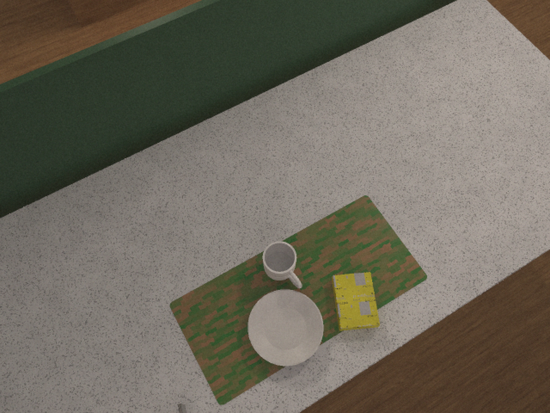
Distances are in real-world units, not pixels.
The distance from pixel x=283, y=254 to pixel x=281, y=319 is 6.2 inches.
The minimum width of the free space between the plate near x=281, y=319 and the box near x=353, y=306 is 1.4 inches.
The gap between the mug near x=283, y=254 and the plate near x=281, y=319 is 0.3 inches.
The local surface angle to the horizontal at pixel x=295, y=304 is 29 degrees.
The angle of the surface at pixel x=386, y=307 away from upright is 87 degrees.
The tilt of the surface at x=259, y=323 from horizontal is 29 degrees.
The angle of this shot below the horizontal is 65 degrees.
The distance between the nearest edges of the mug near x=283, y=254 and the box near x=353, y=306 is 3.0 inches.
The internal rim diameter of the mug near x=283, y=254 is 2.7 inches.
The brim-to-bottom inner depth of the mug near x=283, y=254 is 2.2 inches.
